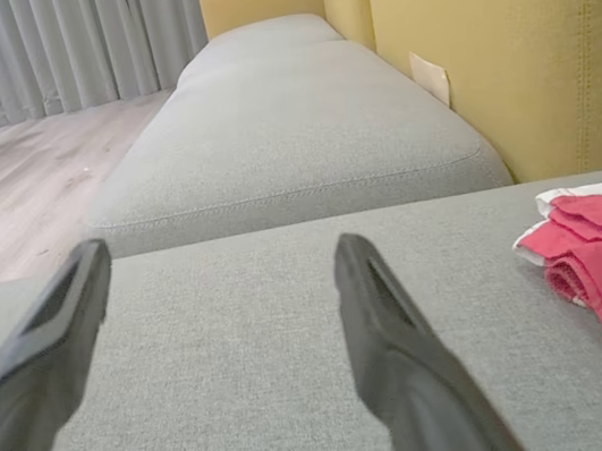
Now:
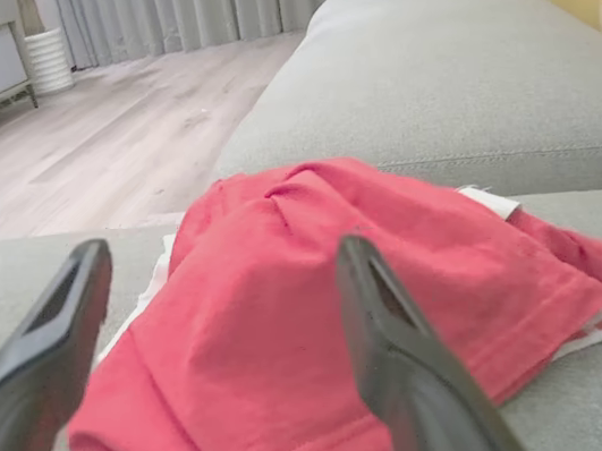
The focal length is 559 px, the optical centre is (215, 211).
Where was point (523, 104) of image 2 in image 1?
[339, 143]
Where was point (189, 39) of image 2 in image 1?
[70, 101]
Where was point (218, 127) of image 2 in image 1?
[101, 184]
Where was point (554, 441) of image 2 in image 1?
[309, 393]
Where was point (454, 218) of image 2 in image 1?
moved
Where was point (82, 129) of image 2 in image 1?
out of view
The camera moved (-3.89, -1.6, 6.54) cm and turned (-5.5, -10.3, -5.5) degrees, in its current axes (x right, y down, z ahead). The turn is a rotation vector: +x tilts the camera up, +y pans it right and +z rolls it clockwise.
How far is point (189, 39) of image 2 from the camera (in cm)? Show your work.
Same point in image 1: (70, 101)
Lens distortion: small
Corrected for the turn = (70, 101) rotated by (5.5, 10.3, 5.5) degrees = (185, 39)
Shift in x = 185 - 189 = -4 px, too small to triangulate
Depth ~ 394.5 cm
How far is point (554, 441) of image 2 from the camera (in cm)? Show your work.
Same point in image 1: (309, 393)
Lens distortion: small
Corrected for the turn = (309, 393) rotated by (5.5, 10.3, 5.5) degrees = (396, 355)
Shift in x = 396 - 554 = -158 px
Pixels from centre = 396 - 215 = 181 px
Depth = (focal length * move right - pixels from centre * move ahead) / shift = (559 * (-3.89) - 181 * 6.54) / (-158) = (-2174.51 - 1183.74) / (-158) = -3358.25 / (-158) = 21.3 cm
